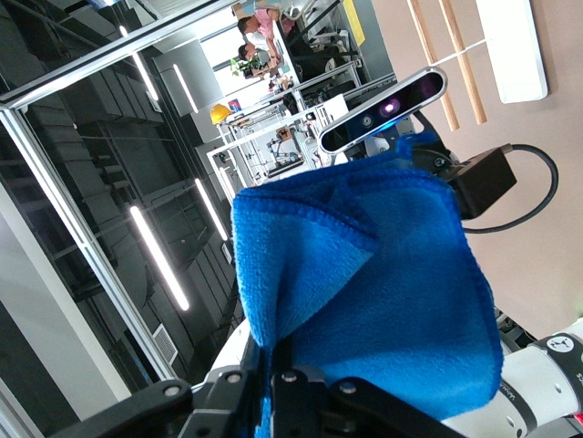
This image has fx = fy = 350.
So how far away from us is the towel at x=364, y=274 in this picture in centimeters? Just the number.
15.4
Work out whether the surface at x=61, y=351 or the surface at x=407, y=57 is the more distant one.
surface at x=61, y=351
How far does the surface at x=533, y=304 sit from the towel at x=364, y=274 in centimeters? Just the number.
85.3
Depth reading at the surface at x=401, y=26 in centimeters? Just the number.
88.2
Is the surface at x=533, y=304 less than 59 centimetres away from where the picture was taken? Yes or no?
No
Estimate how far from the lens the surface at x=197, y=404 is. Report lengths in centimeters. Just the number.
10.7
